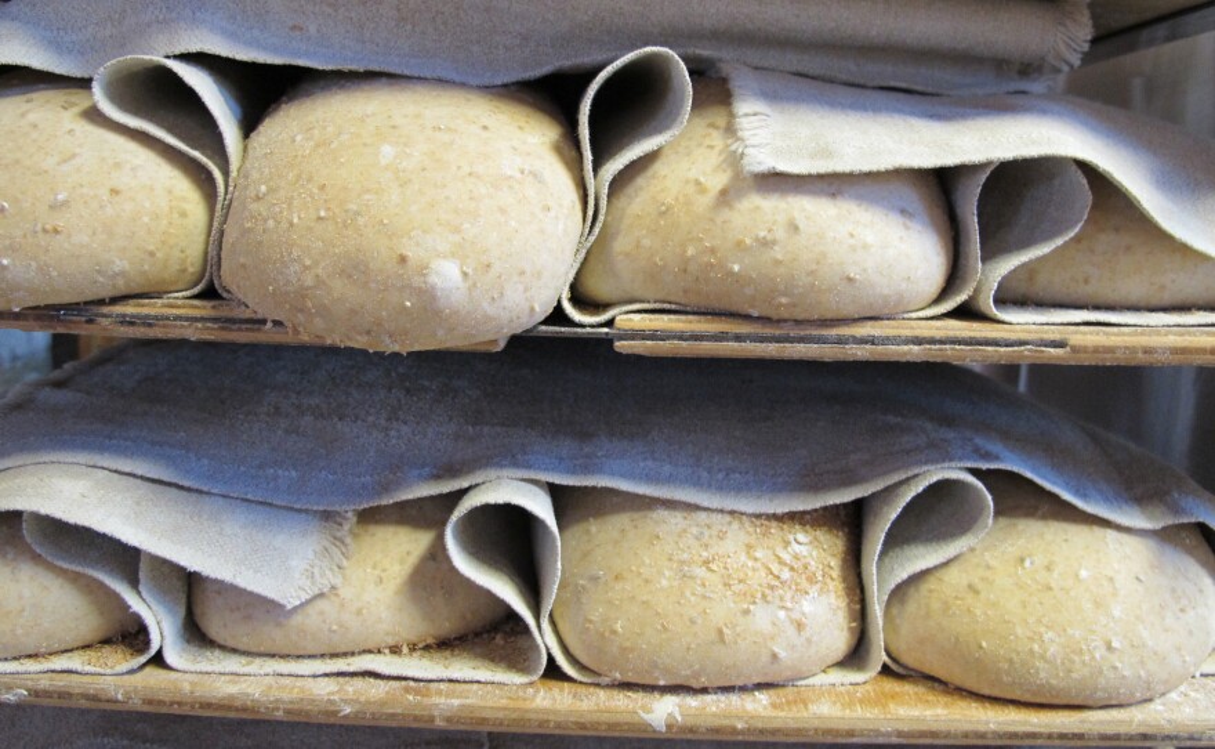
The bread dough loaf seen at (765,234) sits 580 mm from the camera.
